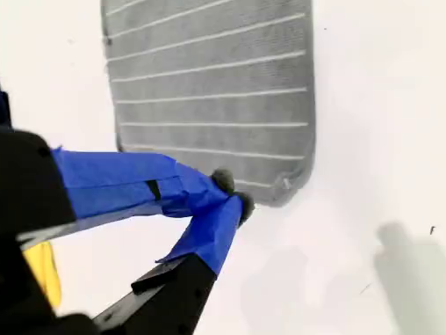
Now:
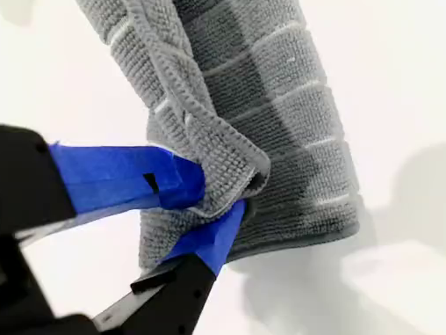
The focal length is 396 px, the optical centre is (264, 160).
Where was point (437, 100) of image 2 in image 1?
out of view
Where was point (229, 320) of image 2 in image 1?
[317, 242]
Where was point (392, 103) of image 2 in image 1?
out of view
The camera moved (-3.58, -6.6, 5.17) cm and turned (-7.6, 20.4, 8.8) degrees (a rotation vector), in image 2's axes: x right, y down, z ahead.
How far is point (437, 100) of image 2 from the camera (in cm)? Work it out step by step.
Same point in image 1: out of view, so can't triangulate
Depth ≈ 15.5 cm
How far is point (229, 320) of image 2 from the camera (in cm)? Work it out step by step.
Same point in image 1: (317, 242)
Lens distortion: small
Without the rotation = (317, 242) rotated by (7.6, -20.4, -8.8) degrees = (183, 191)
Disparity in y = 191 − 320 = -129 px
Pixels from centre = 191 − 160 = 31 px
Depth = (focal length × move down − pixels from centre × move ahead) / disparity = (396 × (-6.6) − 31 × 5.17) / (-129) = (-2613.6 − 160.27) / (-129) = -2773.87 / (-129) = 21.5 cm
